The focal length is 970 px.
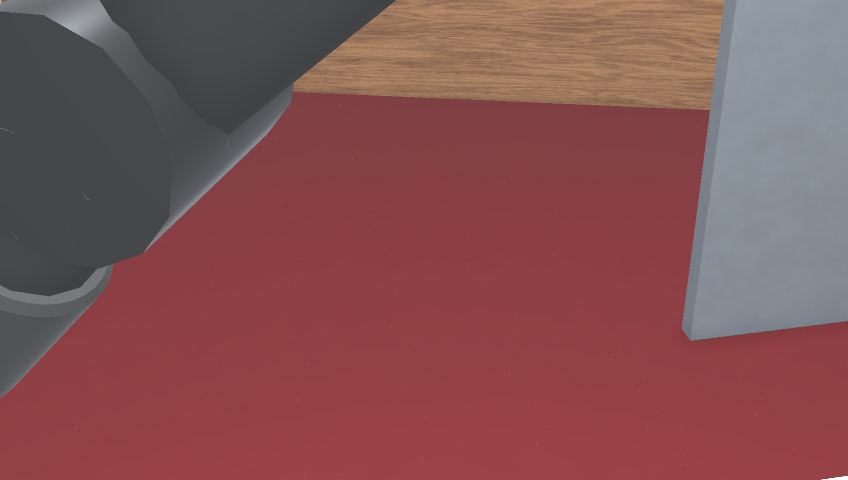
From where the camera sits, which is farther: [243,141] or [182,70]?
[243,141]

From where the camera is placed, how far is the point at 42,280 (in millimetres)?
309

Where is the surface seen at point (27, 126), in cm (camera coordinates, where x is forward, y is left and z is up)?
(25.7, 10.5, 3.0)

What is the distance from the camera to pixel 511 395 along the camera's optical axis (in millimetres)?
1829

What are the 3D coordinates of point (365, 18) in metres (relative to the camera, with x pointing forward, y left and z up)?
(0.243, 0.015, 0.055)

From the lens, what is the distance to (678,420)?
5.762ft

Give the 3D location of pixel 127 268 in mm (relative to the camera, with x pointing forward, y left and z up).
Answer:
(2262, 690, -66)

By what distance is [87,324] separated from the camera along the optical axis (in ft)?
6.791

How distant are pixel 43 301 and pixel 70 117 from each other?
0.088m

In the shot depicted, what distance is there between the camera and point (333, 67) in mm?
3117

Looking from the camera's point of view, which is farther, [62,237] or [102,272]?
[102,272]

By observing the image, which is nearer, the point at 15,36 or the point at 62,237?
the point at 15,36

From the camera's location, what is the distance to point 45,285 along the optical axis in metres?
0.312

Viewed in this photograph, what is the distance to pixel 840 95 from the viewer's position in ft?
5.664

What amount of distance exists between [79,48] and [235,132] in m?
0.056

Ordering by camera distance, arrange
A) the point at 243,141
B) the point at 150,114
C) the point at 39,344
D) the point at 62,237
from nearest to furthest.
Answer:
the point at 150,114, the point at 62,237, the point at 243,141, the point at 39,344

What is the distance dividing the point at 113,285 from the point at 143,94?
6.770 ft

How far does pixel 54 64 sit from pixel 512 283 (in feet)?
6.378

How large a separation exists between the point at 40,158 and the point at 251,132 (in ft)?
0.207

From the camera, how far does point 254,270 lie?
223.9 cm

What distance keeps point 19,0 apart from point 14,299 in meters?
0.103

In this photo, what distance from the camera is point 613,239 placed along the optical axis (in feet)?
7.592

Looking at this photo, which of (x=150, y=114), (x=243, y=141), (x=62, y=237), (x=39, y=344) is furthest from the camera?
(x=39, y=344)
